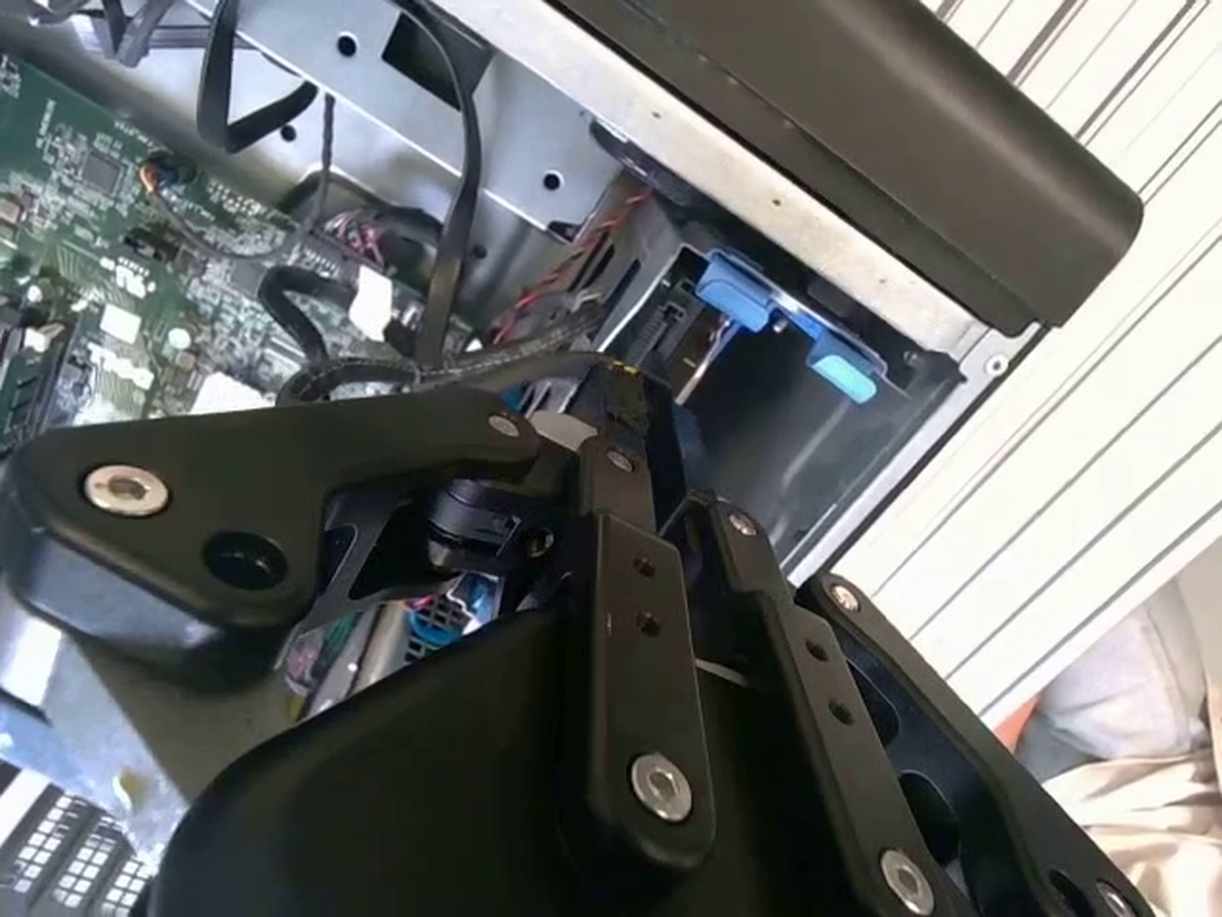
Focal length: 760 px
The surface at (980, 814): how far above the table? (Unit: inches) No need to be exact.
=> Around 10in.
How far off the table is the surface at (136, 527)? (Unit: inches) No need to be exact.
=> Around 10in.
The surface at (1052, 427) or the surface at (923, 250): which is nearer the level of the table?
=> The surface at (1052, 427).
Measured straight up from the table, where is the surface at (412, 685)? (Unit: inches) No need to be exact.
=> Around 10in.
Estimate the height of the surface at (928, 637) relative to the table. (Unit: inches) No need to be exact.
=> Around 0in.
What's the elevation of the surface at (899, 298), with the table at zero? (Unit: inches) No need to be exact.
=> Around 7in.
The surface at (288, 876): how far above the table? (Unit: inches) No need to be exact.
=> Around 11in.
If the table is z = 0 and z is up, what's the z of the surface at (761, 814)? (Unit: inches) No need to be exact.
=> Around 10in.
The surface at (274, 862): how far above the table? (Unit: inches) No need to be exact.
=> Around 11in.
